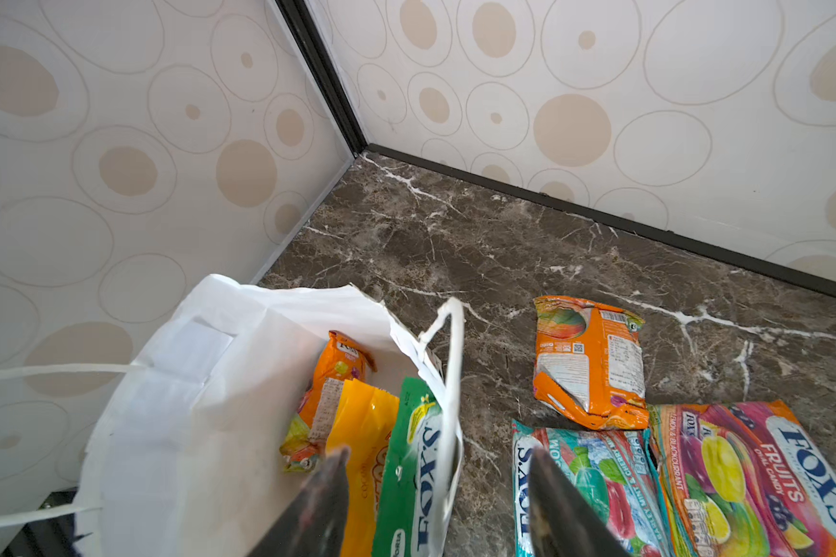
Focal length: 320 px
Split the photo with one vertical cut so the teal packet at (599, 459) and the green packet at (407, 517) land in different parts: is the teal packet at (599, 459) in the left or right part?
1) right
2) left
1
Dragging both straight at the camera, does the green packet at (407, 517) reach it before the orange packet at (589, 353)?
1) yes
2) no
1
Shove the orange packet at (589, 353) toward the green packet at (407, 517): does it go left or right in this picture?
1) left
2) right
1
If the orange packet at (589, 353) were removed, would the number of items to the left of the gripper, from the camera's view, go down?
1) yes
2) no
2
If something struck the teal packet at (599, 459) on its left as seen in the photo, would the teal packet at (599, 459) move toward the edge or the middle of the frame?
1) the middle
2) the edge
2
